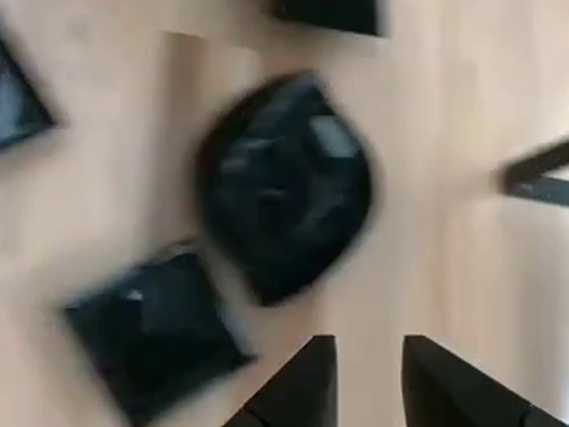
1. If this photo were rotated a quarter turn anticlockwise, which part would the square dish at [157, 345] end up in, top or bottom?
bottom
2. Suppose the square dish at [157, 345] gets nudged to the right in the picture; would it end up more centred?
yes
